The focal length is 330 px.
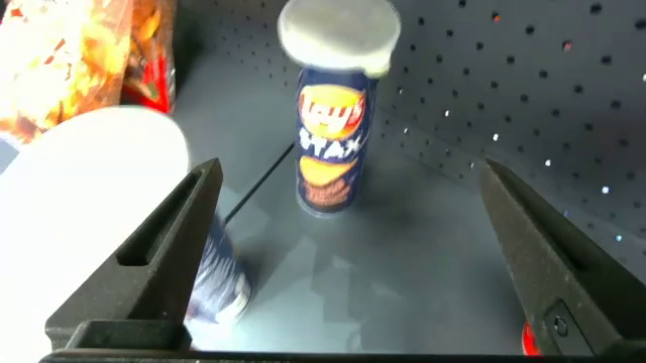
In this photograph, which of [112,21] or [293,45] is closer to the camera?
[293,45]

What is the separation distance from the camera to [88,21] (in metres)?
0.324

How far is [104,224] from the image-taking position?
127 millimetres

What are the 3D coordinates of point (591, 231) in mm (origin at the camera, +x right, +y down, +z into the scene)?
(275, 48, 339)

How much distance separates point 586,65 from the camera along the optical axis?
0.781ft

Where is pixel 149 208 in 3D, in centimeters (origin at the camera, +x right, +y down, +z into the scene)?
(-6.7, 0.9, 13.0)

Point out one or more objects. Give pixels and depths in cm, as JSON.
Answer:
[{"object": "pegboard", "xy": [525, 91], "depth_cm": 27.7}]

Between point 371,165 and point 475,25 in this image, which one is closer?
point 475,25

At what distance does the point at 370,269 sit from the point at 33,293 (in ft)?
0.872

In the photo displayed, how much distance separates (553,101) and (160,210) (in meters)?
0.301

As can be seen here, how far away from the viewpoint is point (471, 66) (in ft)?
0.943

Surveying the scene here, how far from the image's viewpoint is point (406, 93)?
0.347 metres

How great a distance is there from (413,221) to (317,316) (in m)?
0.142

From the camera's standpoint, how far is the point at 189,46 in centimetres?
49.4

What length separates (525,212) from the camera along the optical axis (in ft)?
0.312

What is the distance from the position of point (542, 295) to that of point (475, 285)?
27.3cm

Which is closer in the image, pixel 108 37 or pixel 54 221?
pixel 54 221

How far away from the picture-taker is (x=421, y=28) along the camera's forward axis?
290mm
